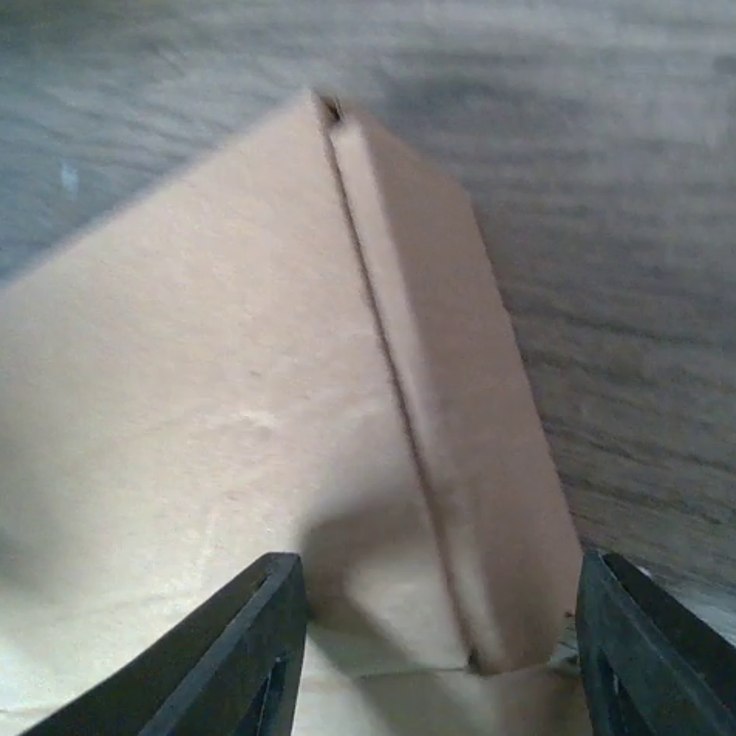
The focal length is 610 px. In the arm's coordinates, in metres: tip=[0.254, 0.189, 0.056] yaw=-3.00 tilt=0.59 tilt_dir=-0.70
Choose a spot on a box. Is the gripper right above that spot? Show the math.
Box: pixel (268, 359)
Spot straight below the gripper: (441, 588)
Error right in the picture ≈ -0.026 m
Error up in the picture ≈ 0.036 m
Picture right, in the arm's axes = (cos(yaw), sin(yaw)) = (cos(-3.00), sin(-3.00)) = (-0.990, -0.141)
Picture up, in the arm's axes = (-sin(yaw), cos(yaw)) = (0.141, -0.990)
Move = error right × picture right + error up × picture up = -0.026 × (-0.990, -0.141) + 0.036 × (0.141, -0.990) = (0.031, -0.032) m
Goal = tip + move = (0.254, 0.189) + (0.031, -0.032) = (0.285, 0.157) m
Length of the move = √(0.031² + (-0.032)²) = 0.045 m
Lined up (within 0.02 m)? 0.045 ≥ 0.02, so no
